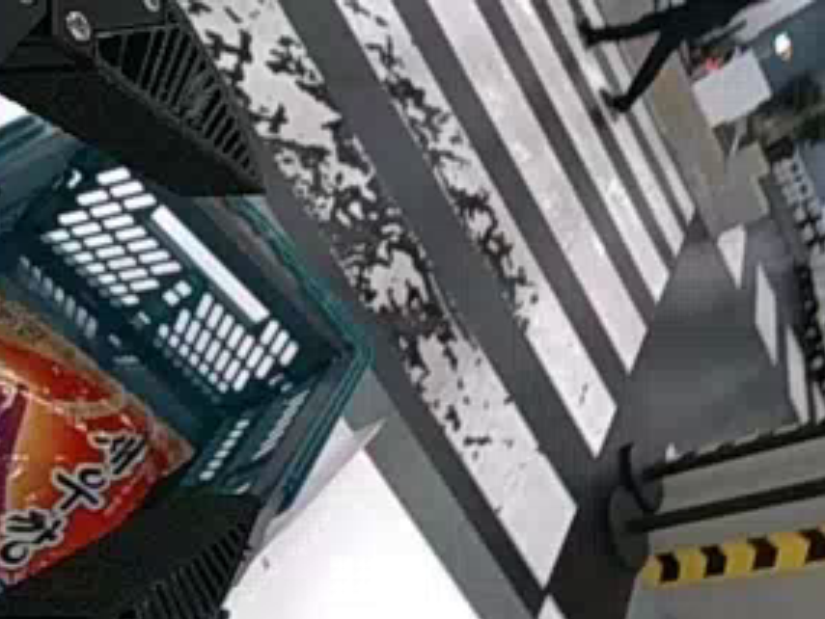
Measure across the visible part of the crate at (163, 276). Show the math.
True size: about 20.4 cm
Edges: (7, 128), (316, 449)
Size in the image = sqrt((316 - 7)^2 + (449 - 128)^2) = 446 px
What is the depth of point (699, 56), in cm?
861.0
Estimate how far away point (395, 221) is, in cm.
204.1
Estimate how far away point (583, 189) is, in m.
3.611
